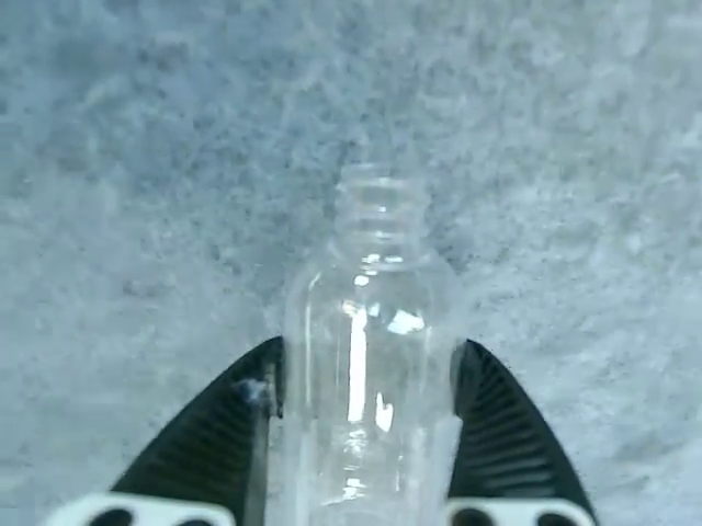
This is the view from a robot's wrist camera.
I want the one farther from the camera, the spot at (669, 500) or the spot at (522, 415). spot at (669, 500)
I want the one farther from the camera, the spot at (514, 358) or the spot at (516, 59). spot at (514, 358)
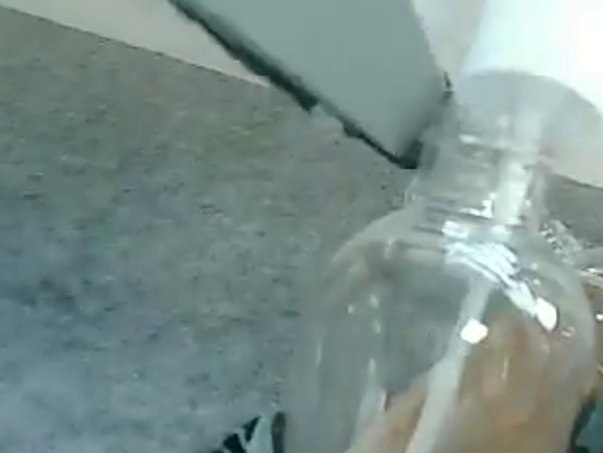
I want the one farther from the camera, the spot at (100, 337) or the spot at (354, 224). spot at (354, 224)
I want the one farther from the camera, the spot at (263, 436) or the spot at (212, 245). spot at (212, 245)
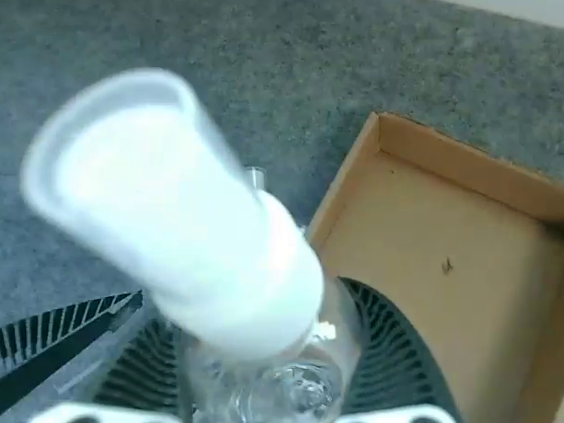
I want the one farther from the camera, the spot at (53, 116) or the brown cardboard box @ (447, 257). spot at (53, 116)
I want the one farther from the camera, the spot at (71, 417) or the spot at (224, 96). spot at (224, 96)
